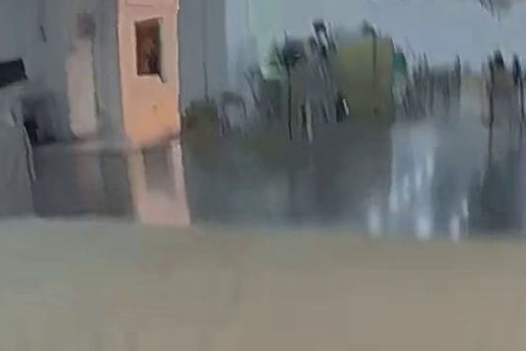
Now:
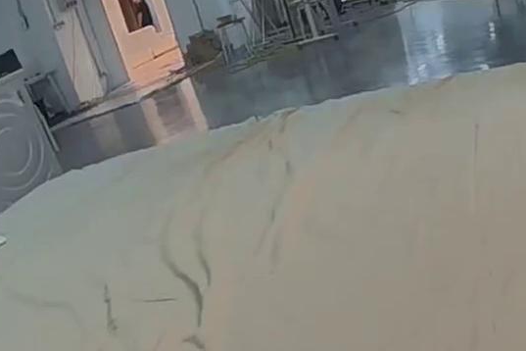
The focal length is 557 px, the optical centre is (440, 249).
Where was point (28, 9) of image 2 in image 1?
[49, 24]
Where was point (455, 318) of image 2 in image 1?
out of view
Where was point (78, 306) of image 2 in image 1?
out of view
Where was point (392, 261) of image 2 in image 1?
out of view
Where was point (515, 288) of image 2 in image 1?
out of view
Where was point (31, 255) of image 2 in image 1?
out of view
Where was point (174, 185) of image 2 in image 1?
[127, 274]
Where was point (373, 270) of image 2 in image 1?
out of view
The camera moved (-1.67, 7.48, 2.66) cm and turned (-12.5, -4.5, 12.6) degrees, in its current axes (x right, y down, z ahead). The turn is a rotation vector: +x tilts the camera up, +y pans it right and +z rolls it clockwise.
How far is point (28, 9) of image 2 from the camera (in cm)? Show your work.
Same point in image 1: (49, 24)
Lens distortion: too large to triangulate
Depth by eye ≈ 570.8 cm
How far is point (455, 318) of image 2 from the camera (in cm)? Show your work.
Same point in image 1: out of view, so can't triangulate
Depth by eye ≈ 46.6 cm
